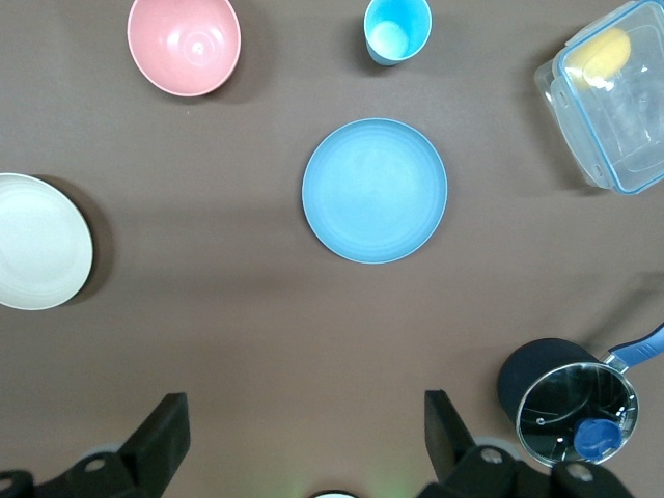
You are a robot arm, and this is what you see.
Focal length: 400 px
Is it the case that the surface at (x=480, y=414) is closer to the camera than the surface at (x=268, y=63)?
A) Yes B) No
Answer: B)
Compute the norm of the vector from the surface at (x=268, y=63) to the surface at (x=563, y=37).
A) 22.9 inches B) 15.7 inches
Answer: B)
From where this photo was taken, how far away is the surface at (x=563, y=37)?
A) 13.9 inches B) 21.0 inches C) 9.2 inches
Answer: B)
